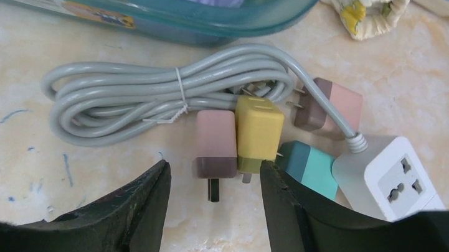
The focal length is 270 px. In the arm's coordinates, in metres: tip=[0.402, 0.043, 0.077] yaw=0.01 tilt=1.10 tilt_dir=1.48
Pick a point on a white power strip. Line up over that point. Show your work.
White power strip: pixel (391, 175)
Where the gripper would land: (210, 167)
Error right in the image ≈ 0.124 m
Error up in the image ≈ -0.004 m
Image right, in the arm's axes = (cos(yaw), sin(yaw)) = (cos(0.01), sin(0.01)) = (1.000, 0.010)
Image up, in the arm's axes = (-sin(yaw), cos(yaw)) = (-0.010, 1.000)
Move = error right × image right + error up × image up = 0.124 × (1.000, 0.010) + (-0.004) × (-0.010, 1.000) = (0.124, -0.003) m
Goal = tip + move = (0.402, 0.043) + (0.124, -0.003) = (0.526, 0.040) m
Length of the move = √(0.124² + (-0.003)²) = 0.124 m
Lined up to begin with (within 0.02 m)? 0.124 ≥ 0.02, so no
